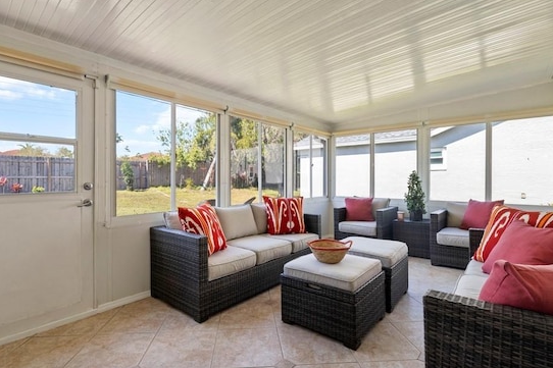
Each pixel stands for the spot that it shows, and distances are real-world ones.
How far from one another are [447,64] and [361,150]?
98.3 inches

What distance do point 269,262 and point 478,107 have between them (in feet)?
12.8

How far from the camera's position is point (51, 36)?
2.10m

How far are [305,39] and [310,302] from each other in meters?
2.13

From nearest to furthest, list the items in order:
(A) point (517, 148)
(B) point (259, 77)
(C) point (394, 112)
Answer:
(B) point (259, 77)
(A) point (517, 148)
(C) point (394, 112)

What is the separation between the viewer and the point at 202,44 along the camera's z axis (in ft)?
7.75

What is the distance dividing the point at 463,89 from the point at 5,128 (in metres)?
5.14

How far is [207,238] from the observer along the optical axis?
2460 mm

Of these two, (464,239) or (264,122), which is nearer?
(464,239)

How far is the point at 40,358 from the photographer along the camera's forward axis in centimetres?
174

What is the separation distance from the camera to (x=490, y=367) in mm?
1037

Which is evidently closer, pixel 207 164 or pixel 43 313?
pixel 43 313

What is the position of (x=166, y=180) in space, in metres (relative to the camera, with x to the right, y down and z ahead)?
(-1.22, -0.03, 3.02)

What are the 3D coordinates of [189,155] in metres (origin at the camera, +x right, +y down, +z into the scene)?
(-1.05, -0.34, 3.26)

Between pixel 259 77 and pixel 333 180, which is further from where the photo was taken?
pixel 333 180

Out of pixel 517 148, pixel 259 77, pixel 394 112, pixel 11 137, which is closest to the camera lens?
pixel 11 137

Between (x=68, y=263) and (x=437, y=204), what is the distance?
16.3 ft

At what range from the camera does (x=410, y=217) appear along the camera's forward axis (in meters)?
4.53

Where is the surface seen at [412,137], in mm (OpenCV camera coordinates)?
(2325, -805, 4941)

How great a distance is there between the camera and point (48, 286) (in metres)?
2.12

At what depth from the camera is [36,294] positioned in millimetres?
2054

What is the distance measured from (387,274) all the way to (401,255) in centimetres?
35

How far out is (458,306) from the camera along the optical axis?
1.12m
